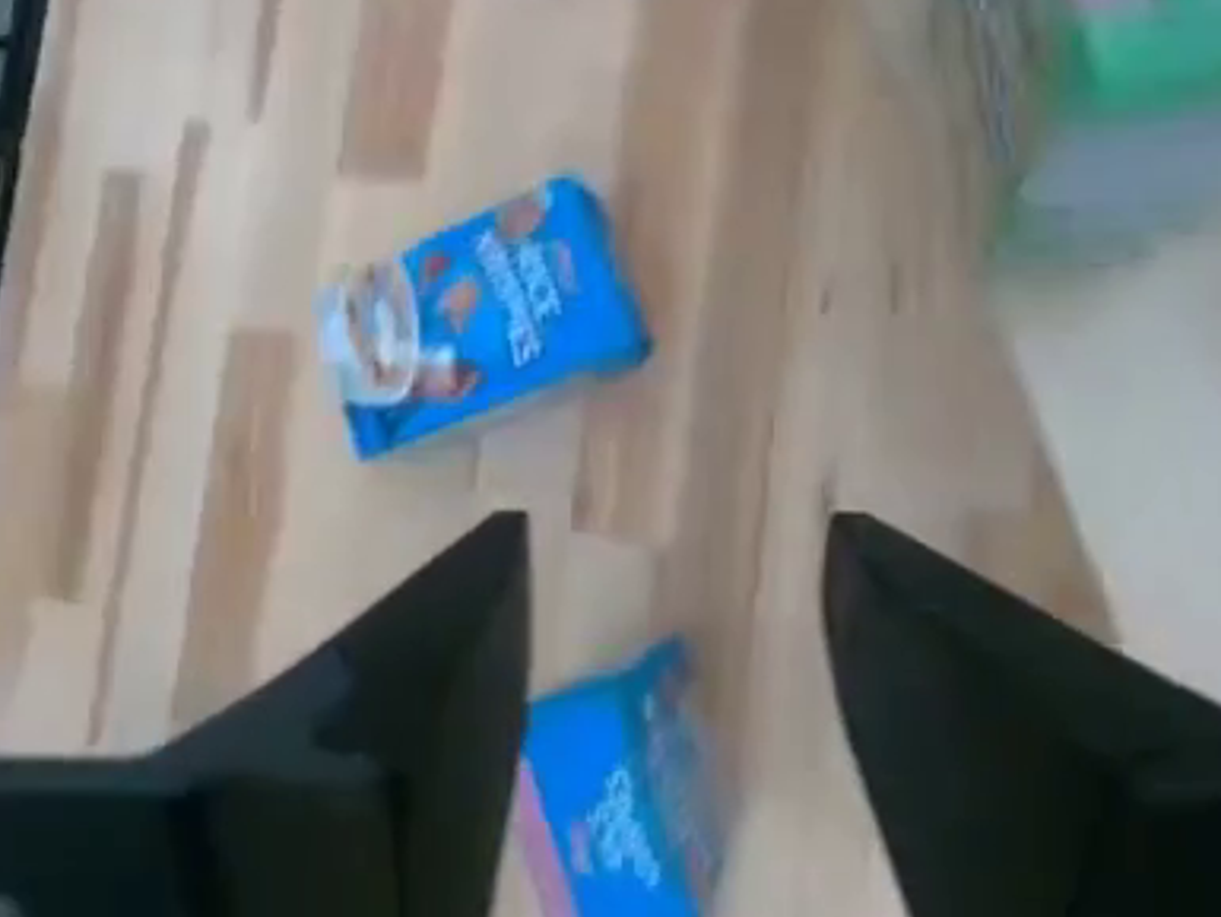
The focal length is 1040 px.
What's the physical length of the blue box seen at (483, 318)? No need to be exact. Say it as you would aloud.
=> Twelve centimetres.
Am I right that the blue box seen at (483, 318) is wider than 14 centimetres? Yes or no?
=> No.
